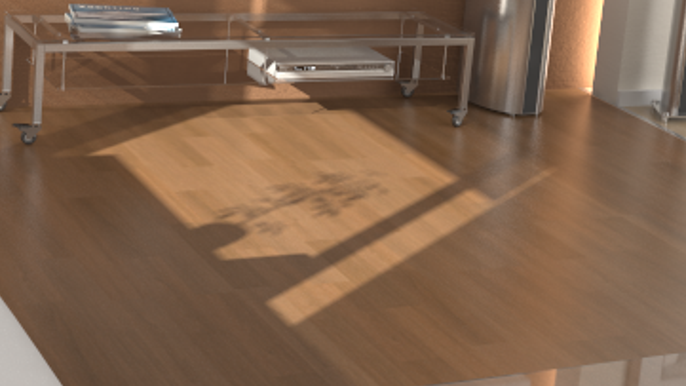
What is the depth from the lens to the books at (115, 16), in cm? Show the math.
Opposite edges: (66, 15), (177, 20)
True size parallel to the image plane ≈ 35.9 cm
Size in the image = √((177 − 66)² + (20 − 15)²) = 111 px
Focal length ≈ 1690 px
Distance = focal length × true size / size in the image = 1690 × 35.9 / 111 = 546.6 cm
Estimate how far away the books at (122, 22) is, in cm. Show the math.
Opposite edges: (66, 18), (177, 22)
True size parallel to the image plane ≈ 36.2 cm
Size in the image = √((177 − 66)² + (22 − 18)²) = 111 px
Distance = focal length × true size / size in the image = 1690 × 36.2 / 111 = 551.2 cm
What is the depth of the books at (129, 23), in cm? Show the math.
Opposite edges: (67, 21), (177, 21)
True size parallel to the image plane ≈ 35.9 cm
Size in the image = 177 − 67 = 110 px
Distance = focal length × true size / size in the image = 1690 × 35.9 / 110 = 551.6 cm
